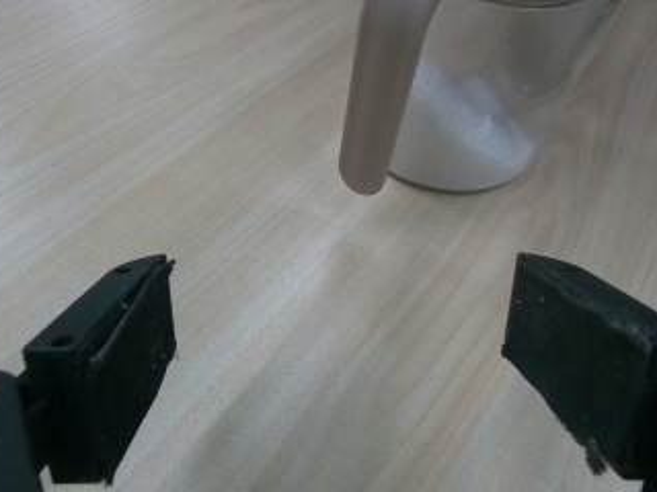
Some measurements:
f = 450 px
Question: Which one's nearer, the point at x=545, y=238 or the point at x=321, y=398?
Answer: The point at x=321, y=398.

Question: Between the point at x=635, y=167 and the point at x=42, y=259, which is at greater depth?
Answer: The point at x=635, y=167.

Question: Am I right that the point at x=391, y=177 is closer to the camera than the jar at x=475, y=113, or not? Reply YES or NO.
Answer: NO.

Question: Give me the depth of the point at x=508, y=216.
Answer: Approx. 18.1 centimeters.

Question: Give me the range from the camera to the point at x=536, y=316.
Answer: Approx. 8.6 centimeters.

